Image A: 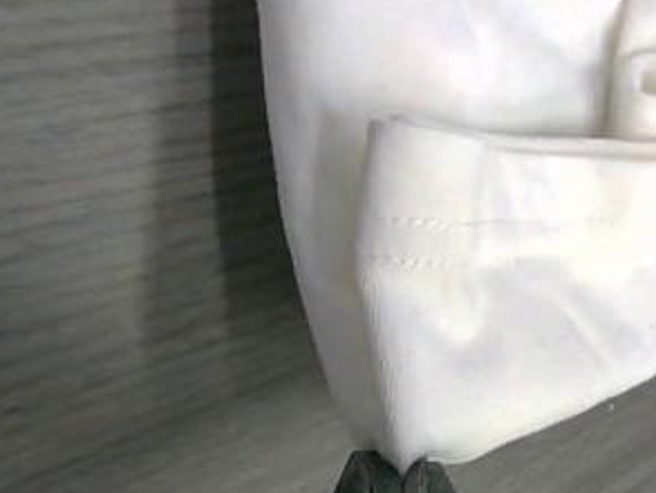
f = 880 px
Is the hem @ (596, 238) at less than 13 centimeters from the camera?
no
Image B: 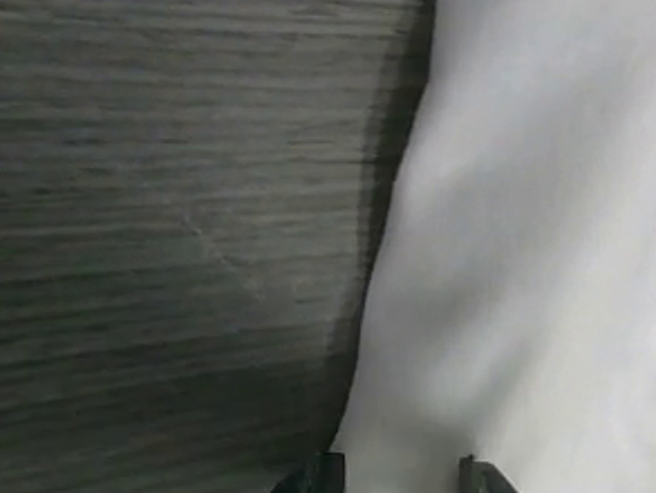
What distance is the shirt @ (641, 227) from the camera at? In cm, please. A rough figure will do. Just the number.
16
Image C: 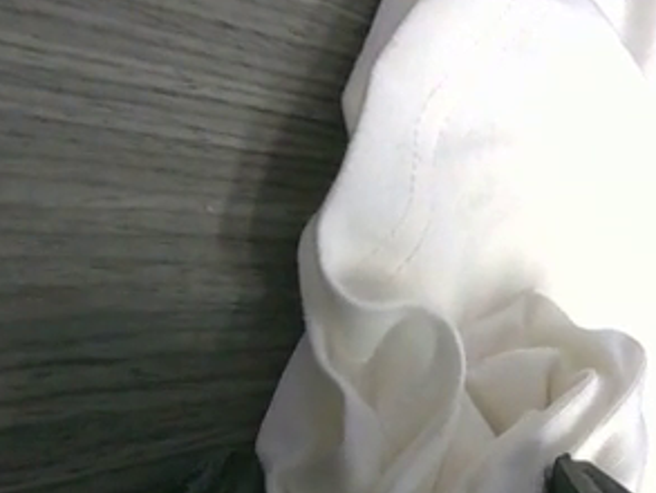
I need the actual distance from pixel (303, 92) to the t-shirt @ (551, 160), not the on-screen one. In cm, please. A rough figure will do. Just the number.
6
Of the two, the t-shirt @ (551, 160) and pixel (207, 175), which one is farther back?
t-shirt @ (551, 160)
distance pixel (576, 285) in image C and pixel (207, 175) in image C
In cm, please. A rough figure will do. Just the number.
9
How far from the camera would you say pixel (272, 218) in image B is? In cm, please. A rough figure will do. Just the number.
14
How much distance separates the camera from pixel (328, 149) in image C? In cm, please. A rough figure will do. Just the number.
16
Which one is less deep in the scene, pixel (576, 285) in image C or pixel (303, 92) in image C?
pixel (303, 92) in image C
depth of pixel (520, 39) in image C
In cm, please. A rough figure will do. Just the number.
16
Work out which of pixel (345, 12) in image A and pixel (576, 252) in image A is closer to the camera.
pixel (345, 12) in image A
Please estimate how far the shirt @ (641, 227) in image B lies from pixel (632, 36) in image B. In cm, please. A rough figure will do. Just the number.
3
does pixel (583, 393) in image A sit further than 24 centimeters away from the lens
no
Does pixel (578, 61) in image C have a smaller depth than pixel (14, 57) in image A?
no
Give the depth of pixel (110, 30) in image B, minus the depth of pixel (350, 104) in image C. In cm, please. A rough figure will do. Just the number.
-3
